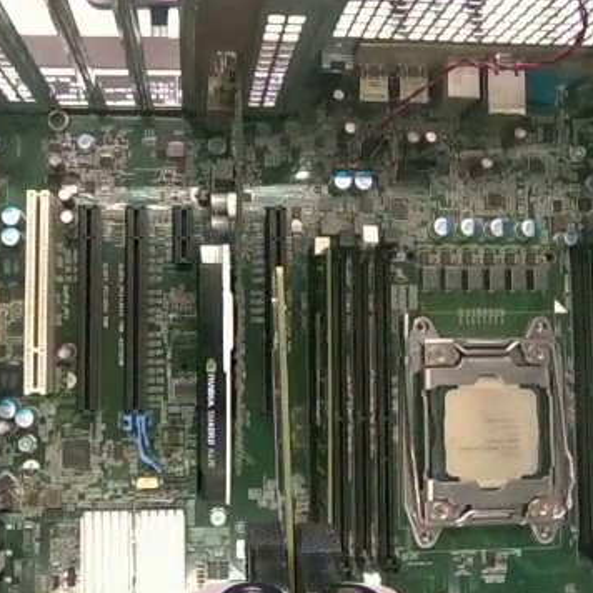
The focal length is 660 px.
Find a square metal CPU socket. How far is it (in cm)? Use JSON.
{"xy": [492, 433], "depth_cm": 29.2}
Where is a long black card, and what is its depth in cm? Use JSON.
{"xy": [214, 373], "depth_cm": 22.2}
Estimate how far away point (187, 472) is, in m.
0.29
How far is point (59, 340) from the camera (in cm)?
28.7
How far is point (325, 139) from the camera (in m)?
0.30
